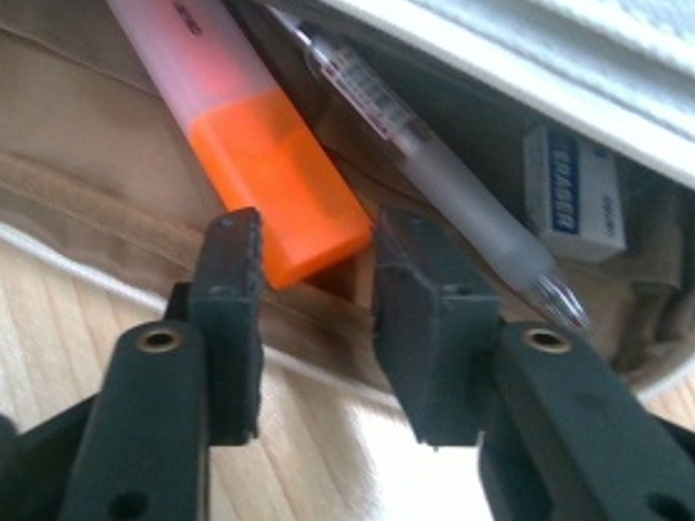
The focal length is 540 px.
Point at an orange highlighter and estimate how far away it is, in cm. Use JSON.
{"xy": [267, 160], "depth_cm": 10.6}
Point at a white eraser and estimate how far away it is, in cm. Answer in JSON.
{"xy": [571, 190], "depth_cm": 12.6}
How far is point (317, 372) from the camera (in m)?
0.124
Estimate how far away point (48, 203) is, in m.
0.131
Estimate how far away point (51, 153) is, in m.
0.135
